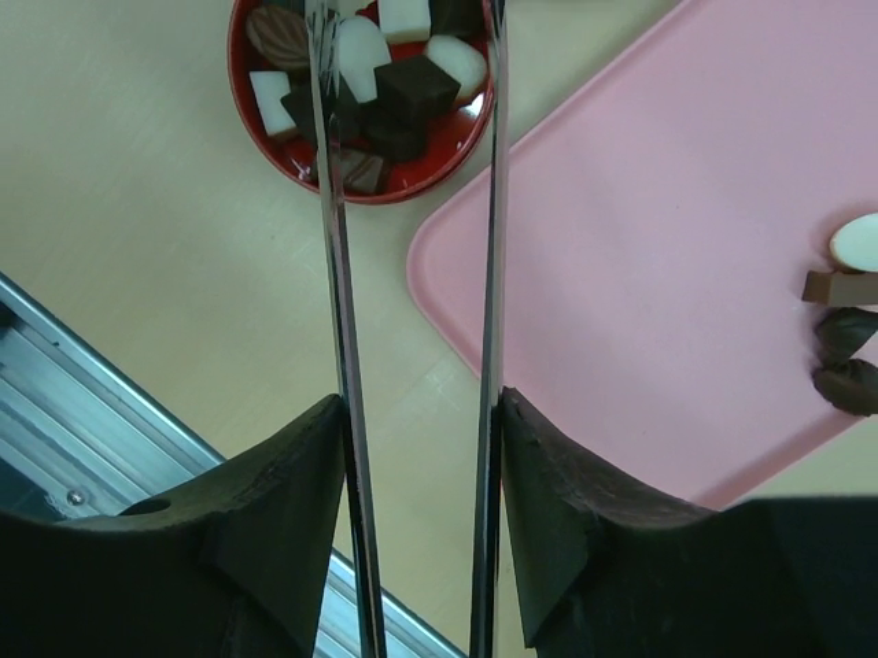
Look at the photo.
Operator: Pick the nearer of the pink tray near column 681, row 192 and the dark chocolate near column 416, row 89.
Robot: The dark chocolate is closer to the camera.
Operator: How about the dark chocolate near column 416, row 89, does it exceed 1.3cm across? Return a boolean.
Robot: true
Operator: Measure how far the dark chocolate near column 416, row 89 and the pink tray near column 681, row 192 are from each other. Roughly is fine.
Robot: That's roughly 13cm.
